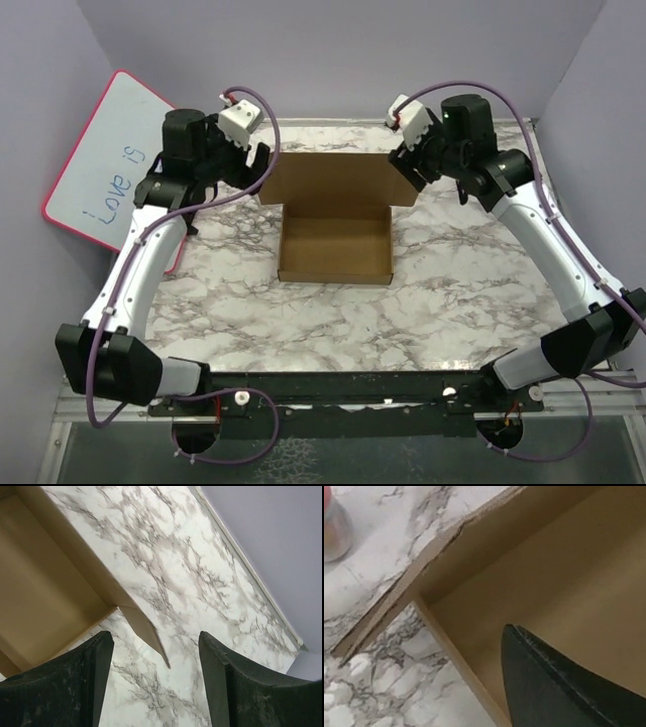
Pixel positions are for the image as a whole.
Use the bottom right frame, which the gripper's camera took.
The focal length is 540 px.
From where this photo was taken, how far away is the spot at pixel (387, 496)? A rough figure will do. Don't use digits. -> forty-four centimetres
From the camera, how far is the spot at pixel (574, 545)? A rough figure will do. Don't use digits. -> forty-four centimetres
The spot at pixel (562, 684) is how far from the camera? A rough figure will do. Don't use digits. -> ten centimetres
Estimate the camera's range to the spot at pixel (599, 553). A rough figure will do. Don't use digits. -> forty-four centimetres
